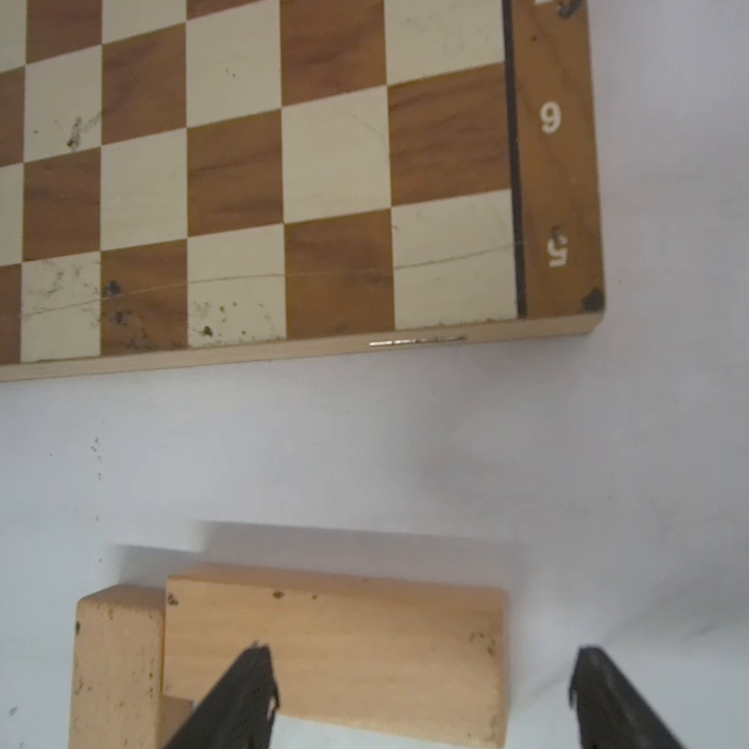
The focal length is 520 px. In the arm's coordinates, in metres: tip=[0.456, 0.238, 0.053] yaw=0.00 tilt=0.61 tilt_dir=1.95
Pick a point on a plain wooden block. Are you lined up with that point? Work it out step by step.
Plain wooden block: at (386, 653)
Where the gripper would land if it went straight down: (445, 639)
Offset right in the image ≈ -0.015 m
Offset up in the image ≈ -0.005 m
Image right, in the arm's axes = (cos(yaw), sin(yaw)) = (cos(0.00), sin(0.00)) = (1.000, 0.000)
Image up, in the arm's axes = (-sin(yaw), cos(yaw)) = (0.000, 1.000)
Move = offset right × image right + offset up × image up = -0.015 × (1.000, 0.000) + (-0.005) × (0.000, 1.000) = (-0.015, -0.005) m
New position = tip + move = (0.456, 0.238) + (-0.015, -0.005) = (0.441, 0.233) m
Distance to move = √((-0.015)² + (-0.005)²) = 0.016 m
Lined up (within 0.02 m)? 0.016 < 0.02, so yes
